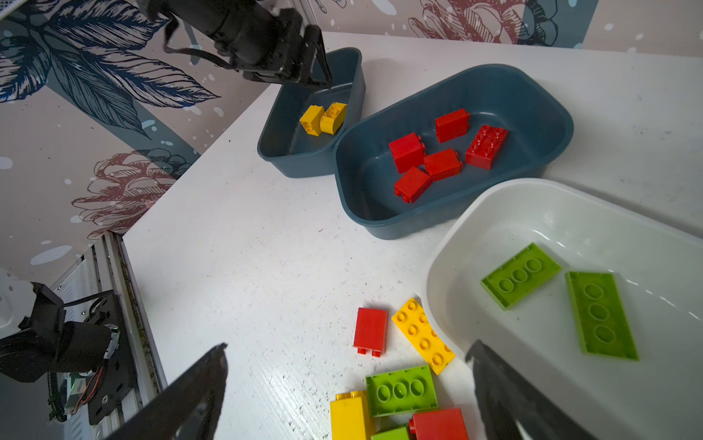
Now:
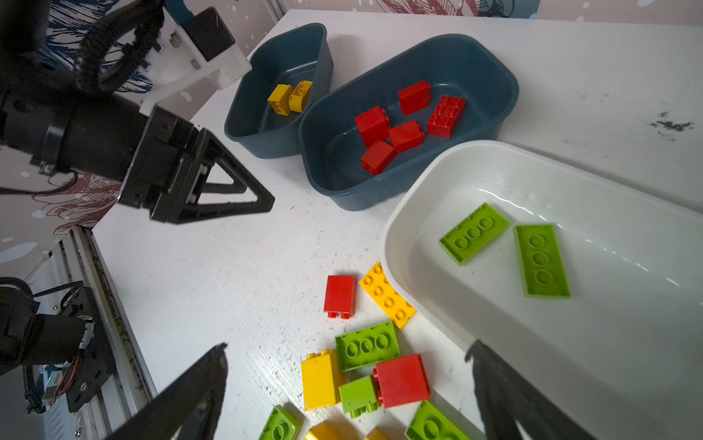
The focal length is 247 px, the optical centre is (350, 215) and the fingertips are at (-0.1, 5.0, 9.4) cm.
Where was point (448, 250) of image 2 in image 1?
[491, 291]
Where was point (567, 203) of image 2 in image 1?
[631, 252]
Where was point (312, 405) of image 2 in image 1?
out of view
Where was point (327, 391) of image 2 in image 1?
[359, 439]
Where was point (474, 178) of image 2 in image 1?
[521, 215]
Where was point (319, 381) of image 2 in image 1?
[349, 426]
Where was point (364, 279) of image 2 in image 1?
[397, 315]
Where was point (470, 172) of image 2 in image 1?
[517, 210]
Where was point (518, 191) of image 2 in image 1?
[570, 233]
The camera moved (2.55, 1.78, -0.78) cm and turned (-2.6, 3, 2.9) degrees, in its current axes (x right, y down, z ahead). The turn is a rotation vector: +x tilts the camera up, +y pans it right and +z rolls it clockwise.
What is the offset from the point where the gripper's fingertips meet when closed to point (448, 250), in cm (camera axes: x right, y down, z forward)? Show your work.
In image 1: (491, 291)
Lens distortion: small
Without the rotation = (491, 291) rotated by (2.6, -3, -2.9) degrees = (476, 270)
Parallax in x = 476 - 448 = 28 px
Pixels from centre = 476 - 350 = 126 px
Depth = (focal length * move right - pixels from centre * move ahead) / parallax = (247 * 2.55 - 126 * (-0.78)) / 28 = (629.85 - (-98.28)) / 28 = 728.13 / 28 = 26.0 cm
Right of the camera ≈ 10.3 cm
Down from the camera ≈ 3.4 cm
From the fingertips = (right, down, depth) - fingertips = (10.3, 3.4, 26.0) - (-0.1, 5.0, 9.4) = (10.4, -1.6, 16.6) cm
Between the fingers? no
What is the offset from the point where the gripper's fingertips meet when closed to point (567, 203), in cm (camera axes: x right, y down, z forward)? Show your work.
In image 1: (631, 252)
Lens distortion: small
Without the rotation = (631, 252) rotated by (2.6, -3, -2.9) degrees = (603, 226)
Parallax in x = 603 - 567 = 36 px
Pixels from centre = 603 - 350 = 253 px
Depth = (focal length * move right - pixels from centre * move ahead) / parallax = (247 * 2.55 - 253 * (-0.78)) / 36 = (629.85 - (-197.34)) / 36 = 827.19 / 36 = 23.0 cm
Right of the camera = (x - centre x) * depth / focal length = (567 - 350) * 23.0 / 247 = 20.2 cm
Down from the camera = (y - centre y) * depth / focal length = (203 - 215) * 23.0 / 247 = -1.1 cm
From the fingertips = (right, down, depth) - fingertips = (20.2, -1.1, 23.0) - (-0.1, 5.0, 9.4) = (20.3, -6.1, 13.6) cm
Between the fingers? no
